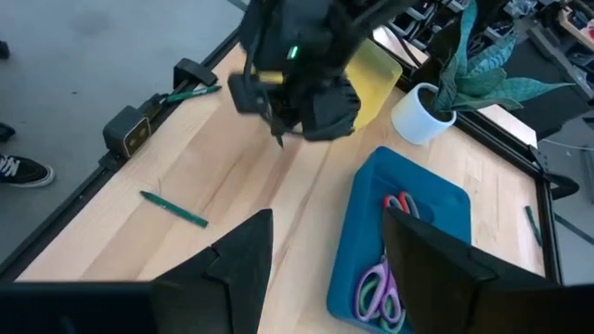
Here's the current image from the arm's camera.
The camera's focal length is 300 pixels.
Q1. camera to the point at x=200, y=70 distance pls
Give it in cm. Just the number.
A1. 46.5

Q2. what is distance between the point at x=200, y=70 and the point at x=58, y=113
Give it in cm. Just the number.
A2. 108.0

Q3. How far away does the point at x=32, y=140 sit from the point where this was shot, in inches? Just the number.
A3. 43.7

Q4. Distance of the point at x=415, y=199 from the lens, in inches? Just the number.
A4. 20.8

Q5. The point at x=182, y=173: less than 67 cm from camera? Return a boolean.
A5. True

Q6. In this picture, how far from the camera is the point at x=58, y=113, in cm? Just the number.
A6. 118.5

